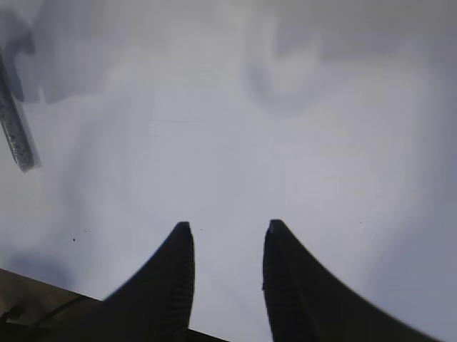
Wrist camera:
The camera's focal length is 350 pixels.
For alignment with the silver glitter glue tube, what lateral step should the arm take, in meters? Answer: 0.203 m left.
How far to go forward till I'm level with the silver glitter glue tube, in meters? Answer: 0.230 m.
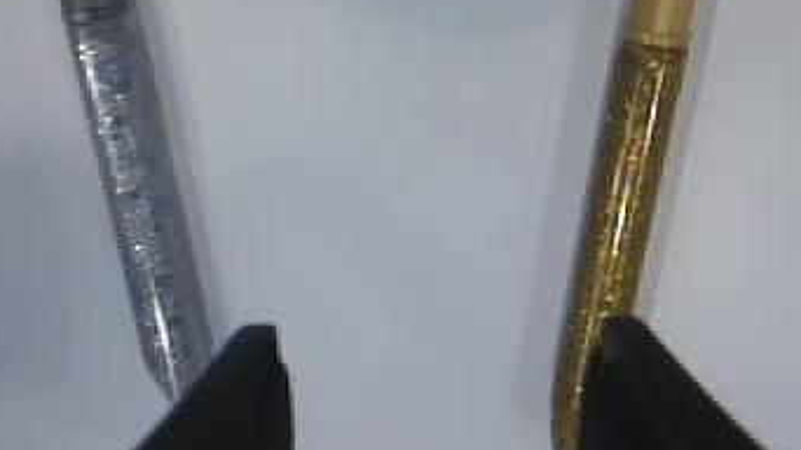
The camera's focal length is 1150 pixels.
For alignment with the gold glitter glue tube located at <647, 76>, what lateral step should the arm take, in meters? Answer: 0.045 m right.
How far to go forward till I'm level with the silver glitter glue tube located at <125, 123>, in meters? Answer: 0.136 m.
